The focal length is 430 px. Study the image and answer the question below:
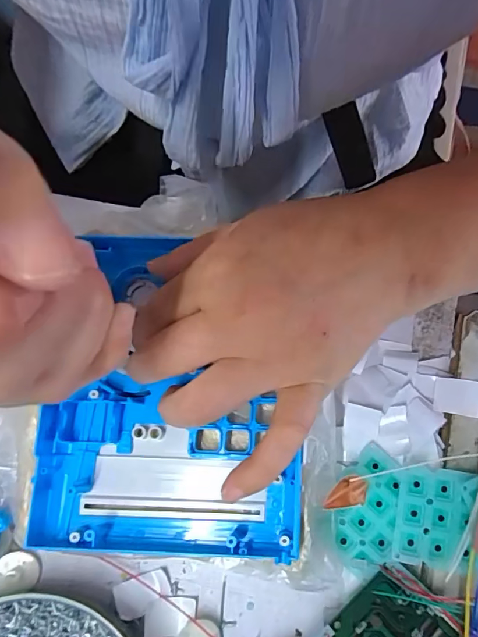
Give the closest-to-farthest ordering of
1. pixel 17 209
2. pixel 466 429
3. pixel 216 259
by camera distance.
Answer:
pixel 17 209 < pixel 216 259 < pixel 466 429

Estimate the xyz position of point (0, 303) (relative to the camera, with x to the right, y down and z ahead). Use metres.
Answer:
(-0.054, -0.003, 0.108)

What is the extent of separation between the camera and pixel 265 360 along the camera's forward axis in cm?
17.7

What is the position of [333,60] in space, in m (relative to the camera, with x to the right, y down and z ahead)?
(0.046, -0.120, 0.212)

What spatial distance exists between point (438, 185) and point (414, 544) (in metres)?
0.18

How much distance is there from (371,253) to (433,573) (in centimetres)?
17.2

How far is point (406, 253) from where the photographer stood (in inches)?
7.01

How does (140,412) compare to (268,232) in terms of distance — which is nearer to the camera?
(268,232)

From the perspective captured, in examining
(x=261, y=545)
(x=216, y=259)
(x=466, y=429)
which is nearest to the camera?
(x=216, y=259)

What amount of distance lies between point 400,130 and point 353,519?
0.28m

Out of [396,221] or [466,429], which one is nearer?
[396,221]

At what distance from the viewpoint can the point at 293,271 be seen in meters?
0.18

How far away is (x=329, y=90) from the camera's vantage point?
22.9 centimetres

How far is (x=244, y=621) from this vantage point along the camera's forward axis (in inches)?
8.97

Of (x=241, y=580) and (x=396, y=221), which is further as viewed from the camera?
(x=241, y=580)

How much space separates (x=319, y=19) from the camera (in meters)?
0.19

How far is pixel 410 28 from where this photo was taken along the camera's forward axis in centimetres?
20.0

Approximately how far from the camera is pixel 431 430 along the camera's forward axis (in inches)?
9.03

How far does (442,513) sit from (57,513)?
19.8 cm

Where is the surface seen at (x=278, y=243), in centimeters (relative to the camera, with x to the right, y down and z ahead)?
(1.7, -3.0, 18.1)

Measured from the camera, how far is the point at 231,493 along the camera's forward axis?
6.73 inches

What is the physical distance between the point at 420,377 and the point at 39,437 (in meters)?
0.21

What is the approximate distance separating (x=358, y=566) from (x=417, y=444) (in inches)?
2.92
